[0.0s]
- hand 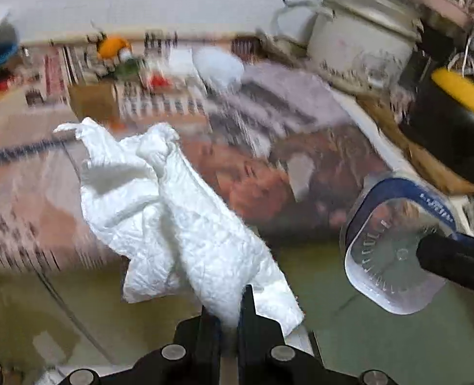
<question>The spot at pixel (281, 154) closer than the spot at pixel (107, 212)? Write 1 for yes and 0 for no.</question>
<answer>0</answer>
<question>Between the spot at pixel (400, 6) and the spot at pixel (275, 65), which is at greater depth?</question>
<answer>The spot at pixel (275, 65).</answer>
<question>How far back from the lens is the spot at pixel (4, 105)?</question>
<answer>Around 15.8 inches.</answer>
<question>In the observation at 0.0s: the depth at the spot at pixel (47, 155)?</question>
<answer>Around 13.2 inches.</answer>
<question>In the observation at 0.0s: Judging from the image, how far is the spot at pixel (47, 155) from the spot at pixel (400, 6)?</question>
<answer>Around 27.0 inches.</answer>
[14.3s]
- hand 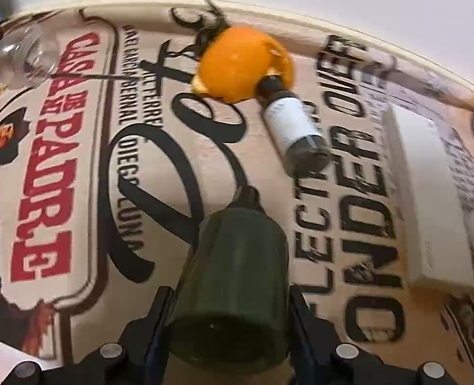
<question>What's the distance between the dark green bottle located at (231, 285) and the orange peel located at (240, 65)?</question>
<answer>Around 6.1 inches.</answer>
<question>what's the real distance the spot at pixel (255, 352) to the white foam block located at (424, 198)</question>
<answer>Around 5.9 inches.</answer>
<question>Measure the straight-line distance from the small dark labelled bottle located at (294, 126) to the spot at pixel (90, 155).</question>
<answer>Around 4.9 inches.</answer>
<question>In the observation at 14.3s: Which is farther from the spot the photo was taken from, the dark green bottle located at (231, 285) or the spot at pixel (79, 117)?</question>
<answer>The spot at pixel (79, 117).</answer>
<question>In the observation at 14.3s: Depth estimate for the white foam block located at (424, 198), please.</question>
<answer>Around 6.7 inches.</answer>
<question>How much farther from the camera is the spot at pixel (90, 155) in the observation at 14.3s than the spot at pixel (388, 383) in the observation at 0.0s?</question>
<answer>4.3 inches.</answer>
